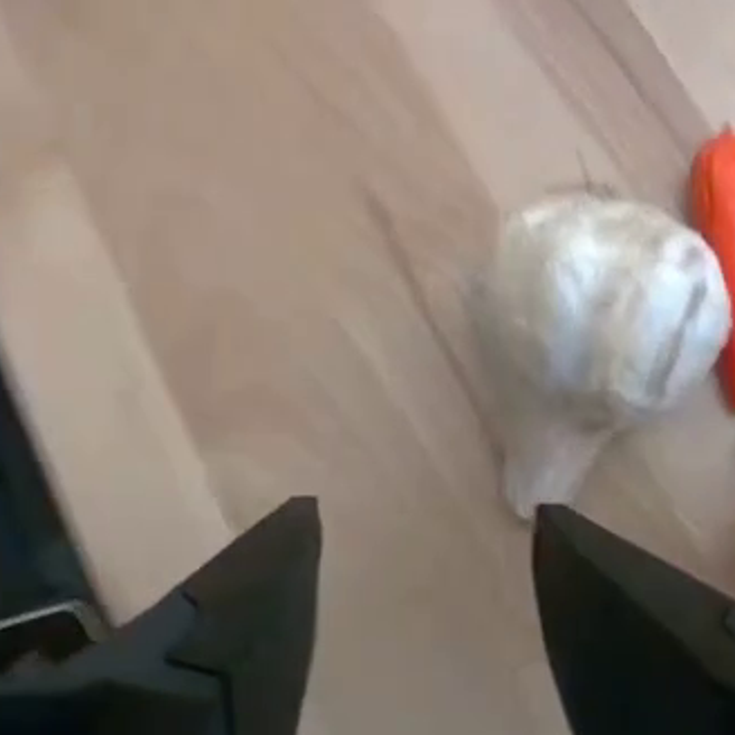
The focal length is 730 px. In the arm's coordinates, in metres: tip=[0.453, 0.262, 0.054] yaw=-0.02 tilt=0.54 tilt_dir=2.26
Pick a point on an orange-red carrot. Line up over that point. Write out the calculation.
Orange-red carrot: at (727, 182)
Spot straight below the gripper: (505, 498)
Offset right in the image ≈ 0.045 m
Offset up in the image ≈ 0.063 m
Image right, in the arm's axes = (cos(yaw), sin(yaw)) = (cos(-0.02), sin(-0.02)) = (1.000, -0.020)
Image up, in the arm's axes = (-sin(yaw), cos(yaw)) = (0.020, 1.000)
Move = offset right * image right + offset up * image up = 0.045 * (1.000, -0.020) + 0.063 * (0.020, 1.000) = (0.046, 0.062) m
New position = tip + move = (0.453, 0.262) + (0.046, 0.062) = (0.499, 0.324) m
Distance to move = sqrt(0.046^2 + 0.062^2) = 0.077 m
Lined up before the move (within 0.02 m)? 0.077 >= 0.02, so no
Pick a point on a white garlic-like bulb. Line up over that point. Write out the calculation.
White garlic-like bulb: at (601, 299)
Spot straight below the gripper: (505, 498)
Offset right in the image ≈ 0.023 m
Offset up in the image ≈ 0.035 m
Image right, in the arm's axes = (cos(yaw), sin(yaw)) = (cos(-0.02), sin(-0.02)) = (1.000, -0.020)
Image up, in the arm's axes = (-sin(yaw), cos(yaw)) = (0.020, 1.000)
Move = offset right * image right + offset up * image up = 0.023 * (1.000, -0.020) + 0.035 * (0.020, 1.000) = (0.024, 0.035) m
New position = tip + move = (0.453, 0.262) + (0.024, 0.035) = (0.477, 0.297) m
Distance to move = sqrt(0.024^2 + 0.035^2) = 0.042 m
Lined up before the move (within 0.02 m)? 0.042 >= 0.02, so no
